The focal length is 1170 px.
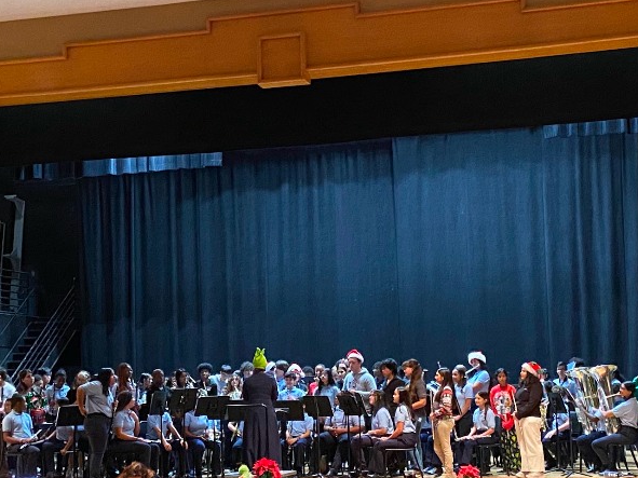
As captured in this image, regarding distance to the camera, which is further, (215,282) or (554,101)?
(215,282)

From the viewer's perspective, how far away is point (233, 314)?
17.4 metres

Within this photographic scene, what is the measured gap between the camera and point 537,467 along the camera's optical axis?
10.9m

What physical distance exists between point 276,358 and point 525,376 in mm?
6843

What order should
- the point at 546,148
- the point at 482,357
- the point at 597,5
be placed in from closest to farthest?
1. the point at 597,5
2. the point at 482,357
3. the point at 546,148

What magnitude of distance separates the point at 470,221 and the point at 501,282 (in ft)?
3.10

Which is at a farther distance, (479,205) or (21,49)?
(479,205)

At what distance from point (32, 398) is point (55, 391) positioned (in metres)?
0.30

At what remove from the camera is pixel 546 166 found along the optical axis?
16.0 m

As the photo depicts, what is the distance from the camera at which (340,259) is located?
17.0 m

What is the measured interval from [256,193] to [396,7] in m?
6.97

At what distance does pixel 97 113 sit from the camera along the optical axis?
12.3m

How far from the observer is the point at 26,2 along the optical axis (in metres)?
11.4

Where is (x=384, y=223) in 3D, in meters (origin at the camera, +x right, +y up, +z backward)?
(0.94, 0.22, -16.86)

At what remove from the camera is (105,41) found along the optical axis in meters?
11.7

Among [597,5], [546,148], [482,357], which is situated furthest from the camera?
[546,148]

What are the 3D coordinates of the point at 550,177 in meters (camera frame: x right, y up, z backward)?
(3.14, 0.84, -16.02)

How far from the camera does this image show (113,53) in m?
11.7

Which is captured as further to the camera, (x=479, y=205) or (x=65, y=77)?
(x=479, y=205)

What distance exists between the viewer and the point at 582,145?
52.0 ft

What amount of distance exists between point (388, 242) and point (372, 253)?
0.88 feet

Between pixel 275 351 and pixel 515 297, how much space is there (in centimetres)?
360

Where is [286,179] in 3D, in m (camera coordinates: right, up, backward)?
(-0.49, 0.89, -17.46)
